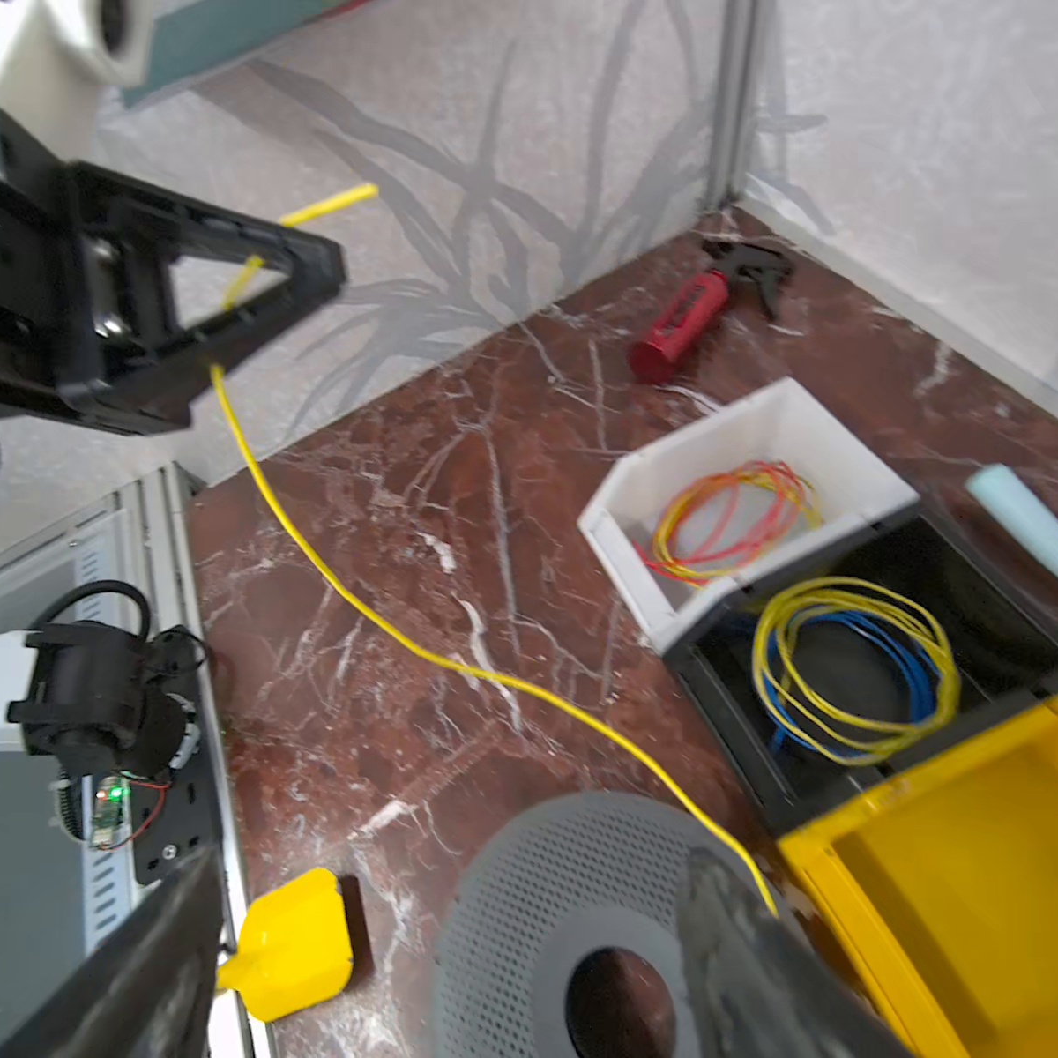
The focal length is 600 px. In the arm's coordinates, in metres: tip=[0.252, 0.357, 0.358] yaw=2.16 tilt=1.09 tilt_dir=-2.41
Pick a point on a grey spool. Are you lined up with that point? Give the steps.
Grey spool: pixel (571, 887)
Going straight down, the gripper lands at: (570, 943)
Error right in the picture: about 0.004 m
Error up in the picture: about 0.024 m
Picture right, in the arm's axes = (cos(yaw), sin(yaw)) = (cos(2.16), sin(2.16)) = (-0.556, 0.831)
Picture up, in the arm's axes = (-sin(yaw), cos(yaw)) = (-0.831, -0.556)
Move = error right * picture right + error up * picture up = 0.004 * (-0.556, 0.831) + 0.024 * (-0.831, -0.556) = (-0.022, -0.010) m
Target = tip + move = (0.252, 0.357) + (-0.022, -0.010) = (0.230, 0.347) m
Distance to move = sqrt((-0.022)^2 + (-0.010)^2) = 0.024 m
Lined up (within 0.02 m)? 0.024 >= 0.02, so no
